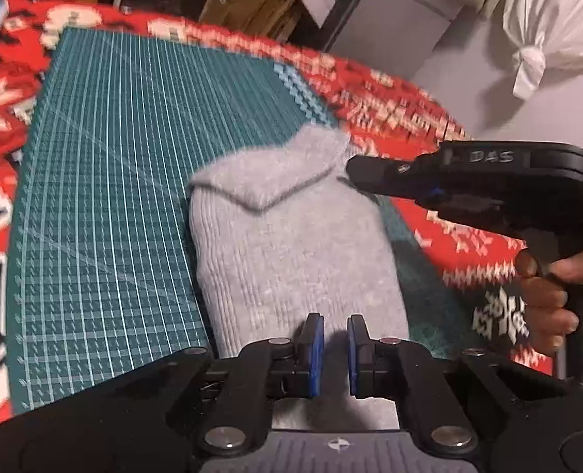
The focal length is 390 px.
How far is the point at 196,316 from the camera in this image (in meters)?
0.188

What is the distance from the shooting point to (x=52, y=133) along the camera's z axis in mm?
220

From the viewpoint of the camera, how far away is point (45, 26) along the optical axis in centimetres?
30.0

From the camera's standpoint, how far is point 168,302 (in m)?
0.186

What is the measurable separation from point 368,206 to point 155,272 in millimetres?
141

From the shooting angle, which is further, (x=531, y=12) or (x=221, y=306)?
(x=531, y=12)

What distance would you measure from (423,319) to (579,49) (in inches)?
56.11

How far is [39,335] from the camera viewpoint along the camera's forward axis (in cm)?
14.3

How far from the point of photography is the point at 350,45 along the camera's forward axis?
1.517 metres

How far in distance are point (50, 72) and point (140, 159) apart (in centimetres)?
13.7

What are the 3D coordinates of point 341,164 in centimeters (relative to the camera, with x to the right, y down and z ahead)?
(3.4, -5.1, 26.7)

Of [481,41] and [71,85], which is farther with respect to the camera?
[481,41]

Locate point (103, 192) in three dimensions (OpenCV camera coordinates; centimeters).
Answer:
(-11.4, -2.6, 21.1)

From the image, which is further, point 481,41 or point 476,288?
point 481,41

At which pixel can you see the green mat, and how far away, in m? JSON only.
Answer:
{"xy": [107, 211], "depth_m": 0.204}

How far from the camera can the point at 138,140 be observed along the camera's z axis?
0.833 feet

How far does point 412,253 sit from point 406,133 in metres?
0.244

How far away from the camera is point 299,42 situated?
1.586 metres
